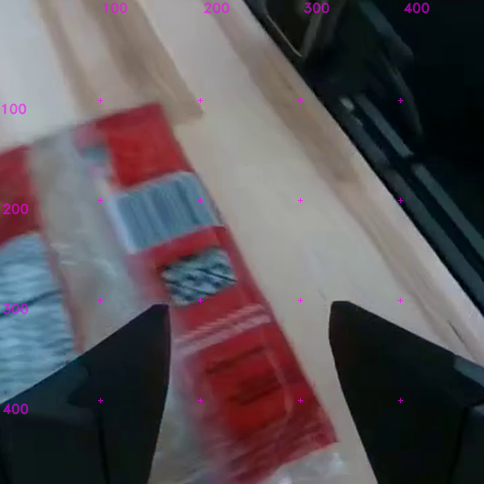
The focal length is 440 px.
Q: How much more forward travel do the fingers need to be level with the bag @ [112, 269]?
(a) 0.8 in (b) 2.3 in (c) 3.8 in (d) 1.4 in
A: b
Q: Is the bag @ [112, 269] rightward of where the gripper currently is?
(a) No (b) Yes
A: a
